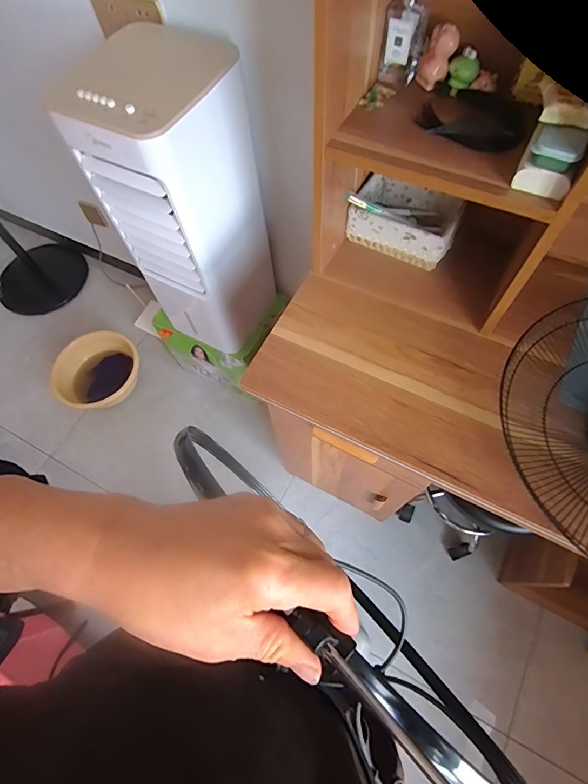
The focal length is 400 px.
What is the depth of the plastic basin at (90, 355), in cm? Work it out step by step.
Edge pixels: (51, 370), (138, 369)
Real span: about 32.1 cm
Span in pixels = sqrt((138 - 51)^2 + (370 - 369)^2) = 87 px
Depth = focal length * real span / span in pixels = 400 * 32.1 / 87 = 147.6 cm
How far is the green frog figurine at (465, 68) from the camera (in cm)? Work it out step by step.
Edge pixels: (477, 53), (449, 92)
Real span: about 6.6 cm
Span in pixels = sqrt((477 - 449)^2 + (92 - 53)^2) = 48 px
Depth = focal length * real span / span in pixels = 400 * 6.6 / 48 = 55.0 cm
